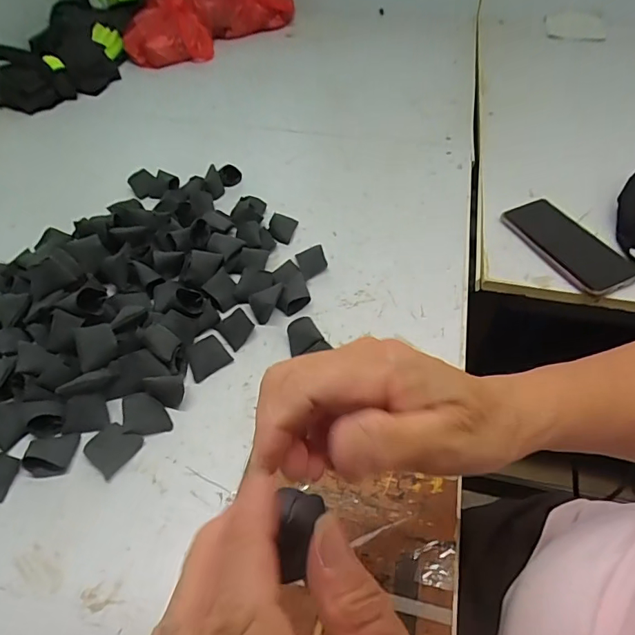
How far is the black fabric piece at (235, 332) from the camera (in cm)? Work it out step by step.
Opposite edges: (223, 318), (244, 344)
Actual span ≈ 3.6 cm
Span in the image = √((244 − 223)² + (344 − 318)²) = 33 px
Focal length ≈ 460 px
Distance from the camera = focal length × actual span / span in the image = 460 × 3.6 / 33 = 50.2 cm
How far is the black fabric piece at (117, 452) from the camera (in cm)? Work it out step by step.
Opposite edges: (142, 436), (102, 476)
Actual span ≈ 5.0 cm
Span in the image = √((142 − 102)² + (476 − 436)²) = 57 px
Distance from the camera = focal length × actual span / span in the image = 460 × 5.0 / 57 = 40.4 cm
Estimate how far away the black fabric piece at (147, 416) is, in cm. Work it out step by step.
Opposite edges: (122, 422), (172, 423)
Actual span ≈ 4.5 cm
Span in the image = √((172 − 122)² + (423 − 422)²) = 50 px
Distance from the camera = focal length × actual span / span in the image = 460 × 4.5 / 50 = 41.4 cm
